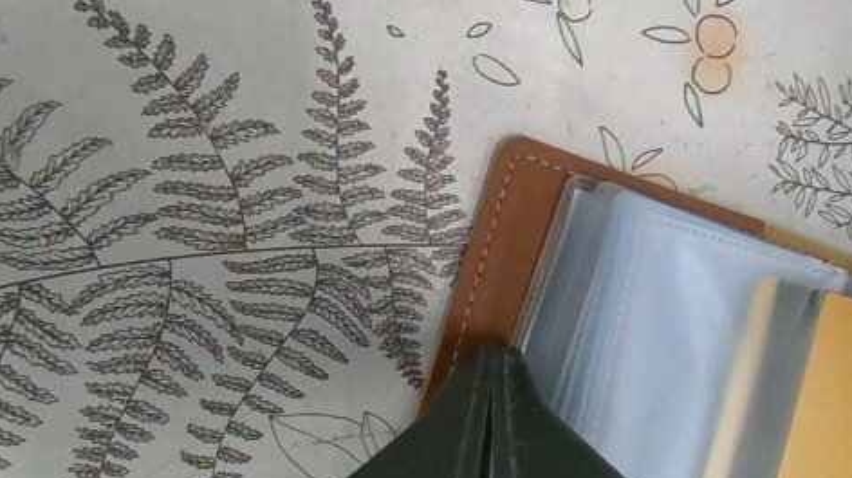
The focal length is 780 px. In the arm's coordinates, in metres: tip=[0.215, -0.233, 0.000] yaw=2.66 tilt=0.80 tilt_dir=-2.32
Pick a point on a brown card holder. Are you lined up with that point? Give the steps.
Brown card holder: pixel (537, 168)
Going straight down, the gripper lands at: (487, 357)
Error right in the image ≈ 0.010 m
Error up in the image ≈ 0.037 m
Image right, in the arm's axes = (cos(yaw), sin(yaw)) = (cos(2.66), sin(2.66)) = (-0.886, 0.463)
Image up, in the arm's axes = (-sin(yaw), cos(yaw)) = (-0.463, -0.886)
Move = error right × image right + error up × image up = 0.010 × (-0.886, 0.463) + 0.037 × (-0.463, -0.886) = (-0.026, -0.028) m
New position = tip + move = (0.215, -0.233) + (-0.026, -0.028) = (0.189, -0.261) m
Distance to move = √((-0.026)² + (-0.028)²) = 0.038 m
Lined up (within 0.02 m)? 0.038 ≥ 0.02, so no
